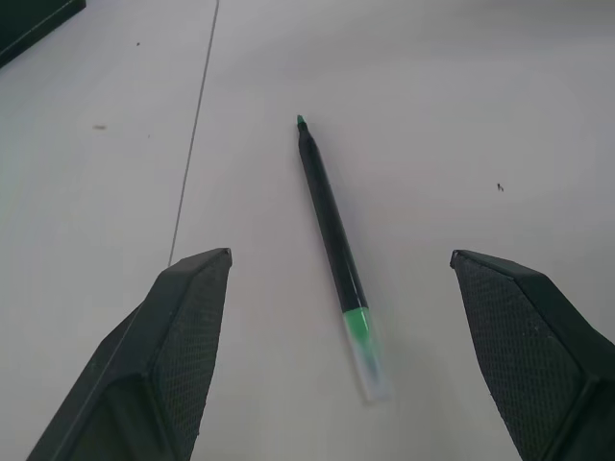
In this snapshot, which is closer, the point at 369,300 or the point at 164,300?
the point at 164,300

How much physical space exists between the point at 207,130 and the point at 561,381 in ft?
0.672

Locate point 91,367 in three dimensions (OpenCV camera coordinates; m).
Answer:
(-0.035, 0.022, 0.060)

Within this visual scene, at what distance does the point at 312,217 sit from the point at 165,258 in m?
0.082

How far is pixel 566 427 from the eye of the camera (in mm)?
61

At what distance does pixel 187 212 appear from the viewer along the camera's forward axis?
0.660 ft

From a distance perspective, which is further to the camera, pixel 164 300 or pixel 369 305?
pixel 369 305

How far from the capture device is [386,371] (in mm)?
132

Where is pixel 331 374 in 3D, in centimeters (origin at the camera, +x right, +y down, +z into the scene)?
(0.9, 5.3, 14.1)

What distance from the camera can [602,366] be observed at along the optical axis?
2.24 inches

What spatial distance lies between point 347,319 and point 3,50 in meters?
0.411

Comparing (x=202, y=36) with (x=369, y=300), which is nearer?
(x=369, y=300)

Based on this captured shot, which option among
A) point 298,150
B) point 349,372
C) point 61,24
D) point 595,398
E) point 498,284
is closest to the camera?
point 595,398

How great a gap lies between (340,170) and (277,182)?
32mm

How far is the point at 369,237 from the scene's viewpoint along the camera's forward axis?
158 mm

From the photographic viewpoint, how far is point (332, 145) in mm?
181

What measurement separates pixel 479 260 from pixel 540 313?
2.5cm

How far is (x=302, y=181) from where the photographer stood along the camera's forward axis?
0.180 m

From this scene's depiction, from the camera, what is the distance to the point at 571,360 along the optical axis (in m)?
0.059

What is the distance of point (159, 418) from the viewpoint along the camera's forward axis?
2.39 inches

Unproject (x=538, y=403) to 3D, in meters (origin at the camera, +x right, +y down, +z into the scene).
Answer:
(0.041, 0.030, 0.066)

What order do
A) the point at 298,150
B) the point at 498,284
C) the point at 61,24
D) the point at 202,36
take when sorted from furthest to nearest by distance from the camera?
1. the point at 61,24
2. the point at 202,36
3. the point at 298,150
4. the point at 498,284

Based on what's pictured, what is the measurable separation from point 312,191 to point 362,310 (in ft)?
0.189
